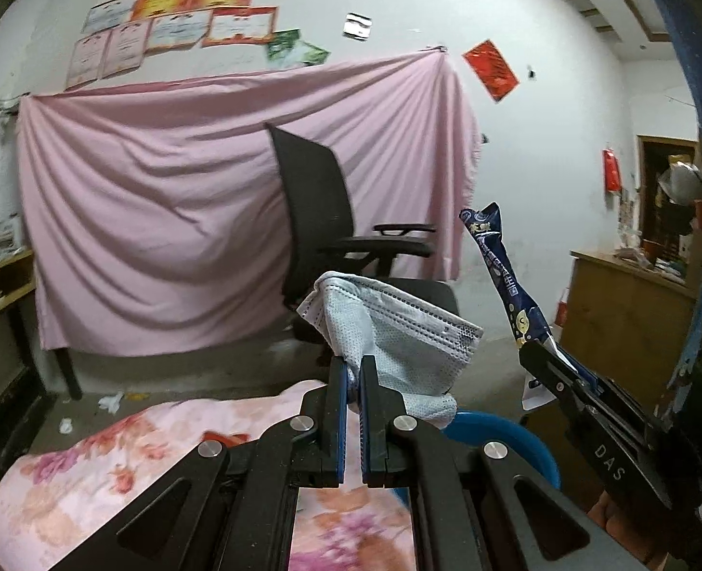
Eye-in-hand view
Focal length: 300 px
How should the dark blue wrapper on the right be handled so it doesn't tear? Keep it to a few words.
Grip it gently, without yanking

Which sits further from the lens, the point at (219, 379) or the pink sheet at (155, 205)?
point at (219, 379)

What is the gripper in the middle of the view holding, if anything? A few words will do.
A crumpled face mask

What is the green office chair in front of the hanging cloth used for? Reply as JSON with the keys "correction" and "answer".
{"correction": "The office chair is black, not green.", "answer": "Sitting on"}

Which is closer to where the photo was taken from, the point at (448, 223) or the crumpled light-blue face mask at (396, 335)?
crumpled light-blue face mask at (396, 335)

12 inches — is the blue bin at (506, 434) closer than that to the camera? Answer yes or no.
no

